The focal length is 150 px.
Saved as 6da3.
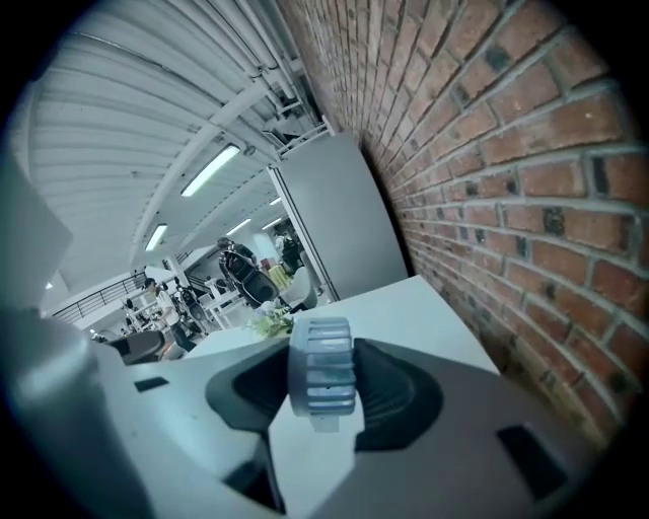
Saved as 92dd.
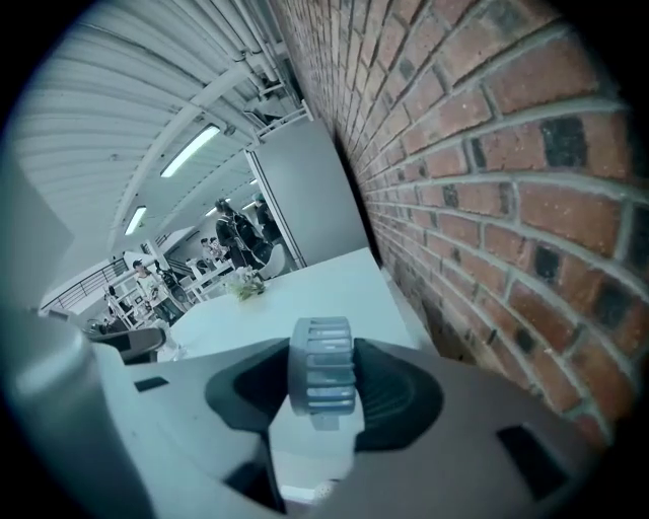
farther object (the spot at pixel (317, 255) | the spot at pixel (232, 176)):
spot at pixel (232, 176)
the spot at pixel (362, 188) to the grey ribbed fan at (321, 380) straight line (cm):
102.3
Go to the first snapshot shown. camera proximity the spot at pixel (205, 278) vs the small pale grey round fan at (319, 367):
small pale grey round fan at (319, 367)
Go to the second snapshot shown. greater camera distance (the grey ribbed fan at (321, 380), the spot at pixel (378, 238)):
spot at pixel (378, 238)
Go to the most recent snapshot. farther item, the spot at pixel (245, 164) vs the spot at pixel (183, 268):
spot at pixel (183, 268)
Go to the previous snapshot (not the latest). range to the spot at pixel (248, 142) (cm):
199.9
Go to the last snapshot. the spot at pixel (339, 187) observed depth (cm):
93.1
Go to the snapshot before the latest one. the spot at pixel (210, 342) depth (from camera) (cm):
68.8
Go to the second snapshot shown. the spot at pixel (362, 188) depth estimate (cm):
91.4
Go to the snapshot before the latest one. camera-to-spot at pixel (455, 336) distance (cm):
22.2
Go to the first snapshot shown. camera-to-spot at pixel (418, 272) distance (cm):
92.2
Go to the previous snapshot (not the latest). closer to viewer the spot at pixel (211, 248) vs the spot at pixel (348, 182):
spot at pixel (348, 182)
